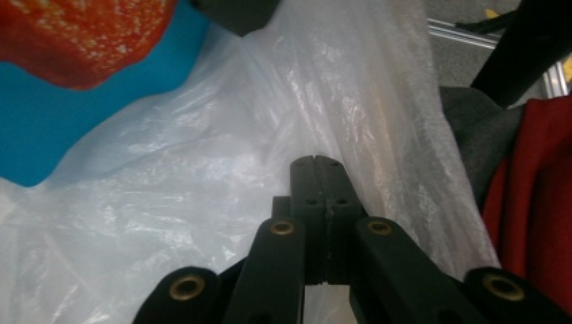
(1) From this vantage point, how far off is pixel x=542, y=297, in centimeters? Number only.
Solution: 5.2
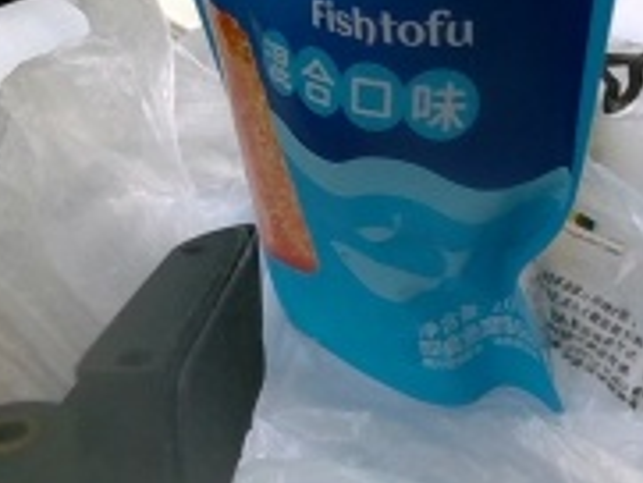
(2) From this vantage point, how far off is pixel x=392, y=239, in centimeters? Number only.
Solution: 18.7
